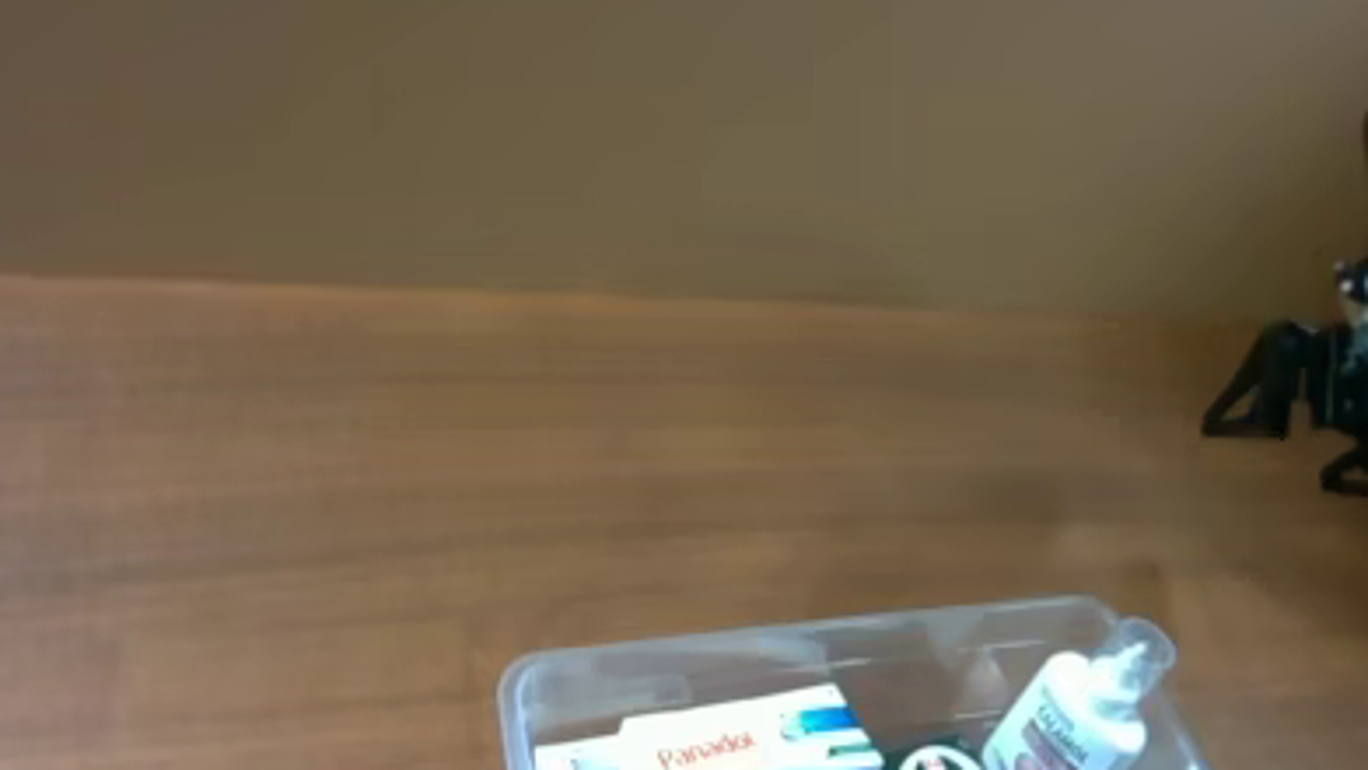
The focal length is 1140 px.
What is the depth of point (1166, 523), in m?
0.798
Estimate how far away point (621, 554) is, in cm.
65.7
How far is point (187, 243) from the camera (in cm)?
69.8
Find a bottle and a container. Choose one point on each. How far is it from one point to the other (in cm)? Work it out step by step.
Bottle: at (1068, 740), depth ≈ 53.9 cm
Container: at (935, 666), depth ≈ 58.2 cm
Offset across the image ≈ 6.5 cm
Depth offset = 58.2 - 53.9 = 4.3 cm
Total distance = sqrt(offset across the image^2 + depth offset^2) = sqrt(6.5^2 + 4.3^2) = 7.8 cm
